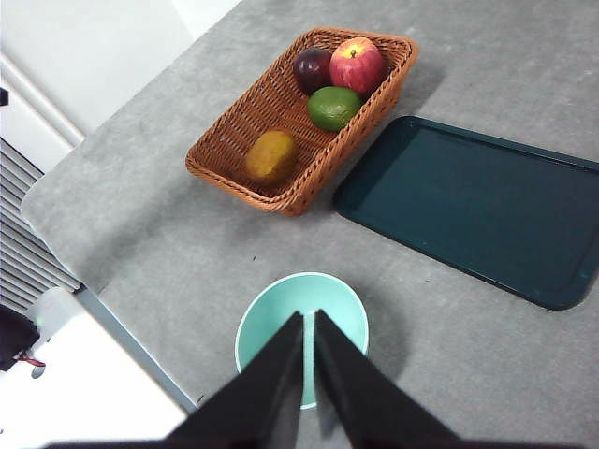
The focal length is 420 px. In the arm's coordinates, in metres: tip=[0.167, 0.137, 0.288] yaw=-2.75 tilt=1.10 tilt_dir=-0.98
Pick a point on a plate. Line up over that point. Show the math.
Plate: pixel (468, 200)
Spot straight below the gripper: below the image
Gap right in the image ≈ 0.084 m
Gap up in the image ≈ 0.245 m
Image right, in the arm's axes = (cos(yaw), sin(yaw)) = (cos(-2.75), sin(-2.75)) = (-0.924, -0.382)
Image up, in the arm's axes = (-sin(yaw), cos(yaw)) = (0.382, -0.924)
Move = gap right × image right + gap up × image up = 0.084 × (-0.924, -0.382) + 0.245 × (0.382, -0.924) = (0.016, -0.258) m
Target = tip + move = (0.167, 0.137) + (0.016, -0.258) = (0.183, -0.121) m
Length of the move = √(0.016² + (-0.258)²) = 0.258 m
Lined up already (within 0.02 m)? 0.258 ≥ 0.02, so no
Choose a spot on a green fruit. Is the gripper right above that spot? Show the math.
Green fruit: pixel (334, 107)
Spot straight below the gripper: below the image
Gap right in the image ≈ -0.036 m
Gap up in the image ≈ 0.377 m
Image right, in the arm's axes = (cos(yaw), sin(yaw)) = (cos(-2.75), sin(-2.75)) = (-0.924, -0.382)
Image up, in the arm's axes = (-sin(yaw), cos(yaw)) = (0.382, -0.924)
Move = gap right × image right + gap up × image up = -0.036 × (-0.924, -0.382) + 0.377 × (0.382, -0.924) = (0.177, -0.335) m
Target = tip + move = (0.167, 0.137) + (0.177, -0.335) = (0.344, -0.198) m
Length of the move = √(0.177² + (-0.335)²) = 0.379 m
Lined up (within 0.02 m)? 0.379 ≥ 0.02, so no
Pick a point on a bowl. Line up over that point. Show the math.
Bowl: pixel (299, 293)
Spot straight below the gripper: below the image
Gap right in the image ≈ -0.090 m
Gap up in the image ≈ 0.151 m
Image right, in the arm's axes = (cos(yaw), sin(yaw)) = (cos(-2.75), sin(-2.75)) = (-0.924, -0.382)
Image up, in the arm's axes = (-sin(yaw), cos(yaw)) = (0.382, -0.924)
Move = gap right × image right + gap up × image up = -0.090 × (-0.924, -0.382) + 0.151 × (0.382, -0.924) = (0.141, -0.105) m
Target = tip + move = (0.167, 0.137) + (0.141, -0.105) = (0.308, 0.032) m
Length of the move = √(0.141² + (-0.105)²) = 0.176 m
Lined up already (within 0.02 m)? 0.176 ≥ 0.02, so no
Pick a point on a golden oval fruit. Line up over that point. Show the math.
Golden oval fruit: pixel (272, 155)
Spot straight below the gripper: below the image
Gap right in the image ≈ -0.117 m
Gap up in the image ≈ 0.327 m
Image right, in the arm's axes = (cos(yaw), sin(yaw)) = (cos(-2.75), sin(-2.75)) = (-0.924, -0.382)
Image up, in the arm's axes = (-sin(yaw), cos(yaw)) = (0.382, -0.924)
Move = gap right × image right + gap up × image up = -0.117 × (-0.924, -0.382) + 0.327 × (0.382, -0.924) = (0.233, -0.257) m
Target = tip + move = (0.167, 0.137) + (0.233, -0.257) = (0.400, -0.120) m
Length of the move = √(0.233² + (-0.257)²) = 0.347 m
Lined up already (within 0.02 m)? 0.347 ≥ 0.02, so no
